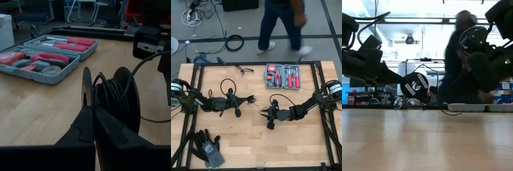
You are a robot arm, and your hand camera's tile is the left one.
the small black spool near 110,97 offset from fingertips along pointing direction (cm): 1.8
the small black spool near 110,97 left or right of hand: right
